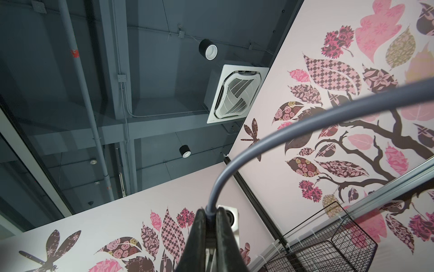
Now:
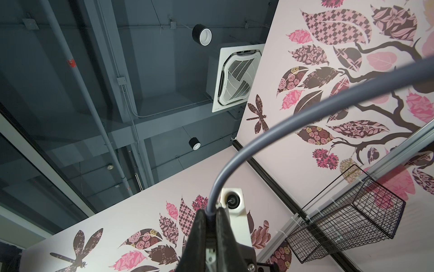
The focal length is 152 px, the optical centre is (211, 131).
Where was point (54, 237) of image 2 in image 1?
[26, 234]
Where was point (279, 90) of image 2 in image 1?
[274, 119]
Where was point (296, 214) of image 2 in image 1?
[277, 240]
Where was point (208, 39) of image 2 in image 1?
[214, 54]
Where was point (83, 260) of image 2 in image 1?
[54, 264]
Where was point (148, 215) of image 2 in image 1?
[130, 223]
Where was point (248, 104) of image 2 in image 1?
[244, 125]
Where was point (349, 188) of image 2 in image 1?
[329, 223]
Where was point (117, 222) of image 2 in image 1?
[97, 225]
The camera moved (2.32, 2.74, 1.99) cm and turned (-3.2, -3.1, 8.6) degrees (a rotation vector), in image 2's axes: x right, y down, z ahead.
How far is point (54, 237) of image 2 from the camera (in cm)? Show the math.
In image 1: (26, 234)
Lens distortion: small, but non-square pixels can throw off triangulation
Estimated depth ≈ 57.5 cm
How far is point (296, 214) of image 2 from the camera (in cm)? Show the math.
In image 1: (277, 240)
Lens distortion: small, but non-square pixels can throw off triangulation
Estimated depth ≈ 70.1 cm
